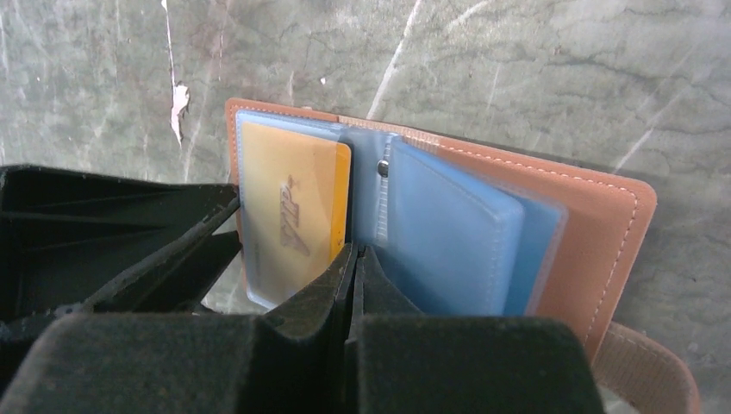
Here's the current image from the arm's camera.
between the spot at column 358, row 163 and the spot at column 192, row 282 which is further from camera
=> The spot at column 192, row 282
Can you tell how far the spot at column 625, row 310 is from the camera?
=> 0.113 m
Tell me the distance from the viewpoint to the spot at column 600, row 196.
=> 0.103 m
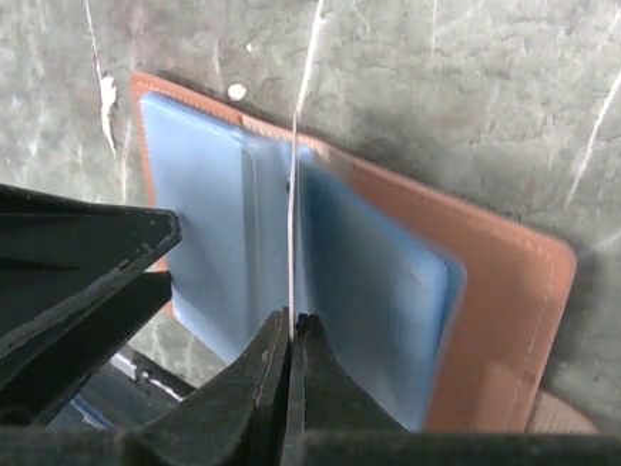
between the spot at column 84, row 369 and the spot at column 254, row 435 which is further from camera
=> The spot at column 84, row 369
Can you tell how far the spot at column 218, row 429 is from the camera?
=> 0.078 m
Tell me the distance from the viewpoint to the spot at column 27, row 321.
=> 0.174 m
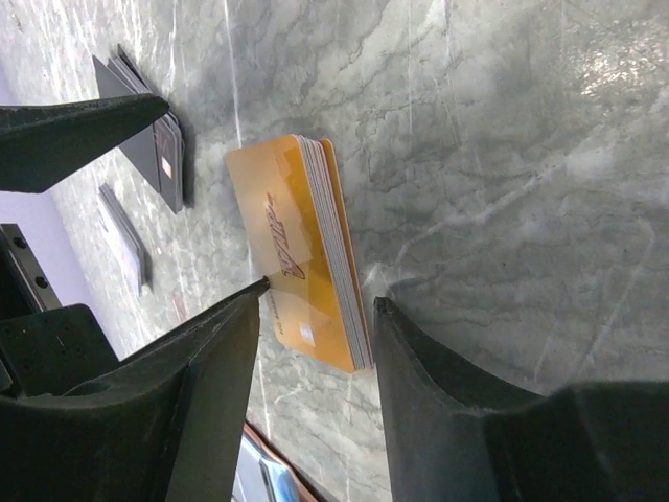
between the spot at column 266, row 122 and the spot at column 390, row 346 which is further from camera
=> The spot at column 266, row 122
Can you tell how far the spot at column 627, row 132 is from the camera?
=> 0.080 m
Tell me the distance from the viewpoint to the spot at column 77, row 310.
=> 0.196 m
